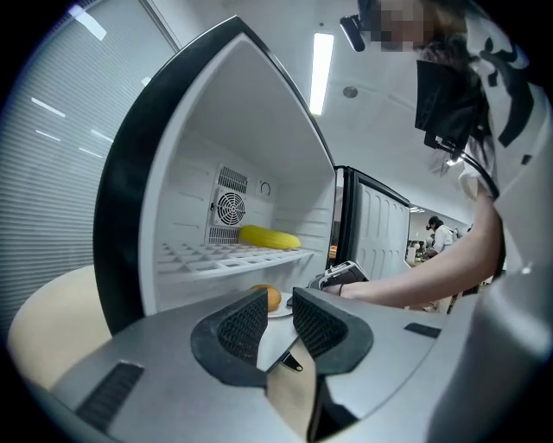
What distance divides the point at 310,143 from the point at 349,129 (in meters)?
3.46

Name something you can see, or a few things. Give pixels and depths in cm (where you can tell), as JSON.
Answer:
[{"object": "orange", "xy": [272, 298], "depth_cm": 26.8}, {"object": "wire shelf", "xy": [225, 256]}]

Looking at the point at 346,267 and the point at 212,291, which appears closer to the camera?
the point at 346,267

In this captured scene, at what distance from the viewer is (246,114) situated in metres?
0.17

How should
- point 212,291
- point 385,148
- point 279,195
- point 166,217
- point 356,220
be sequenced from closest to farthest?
point 166,217, point 212,291, point 356,220, point 279,195, point 385,148

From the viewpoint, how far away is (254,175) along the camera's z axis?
37.0 centimetres

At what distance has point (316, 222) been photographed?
1.202ft

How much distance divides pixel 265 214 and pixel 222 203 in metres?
0.16

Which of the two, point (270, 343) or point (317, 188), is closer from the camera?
point (270, 343)

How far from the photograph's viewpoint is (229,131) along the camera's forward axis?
8.00 inches

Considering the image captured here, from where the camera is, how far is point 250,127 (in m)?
0.20

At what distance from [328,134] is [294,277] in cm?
343.1

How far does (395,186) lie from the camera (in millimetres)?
2493

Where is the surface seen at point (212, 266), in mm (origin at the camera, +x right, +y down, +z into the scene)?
(-70, 48, 130)

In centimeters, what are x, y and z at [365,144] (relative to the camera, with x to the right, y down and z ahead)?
(209.9, -188.6, 251.6)

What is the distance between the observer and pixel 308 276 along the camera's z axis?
1.178 ft

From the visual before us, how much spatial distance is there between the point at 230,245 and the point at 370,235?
15.97 inches

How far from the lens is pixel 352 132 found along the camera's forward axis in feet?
8.38
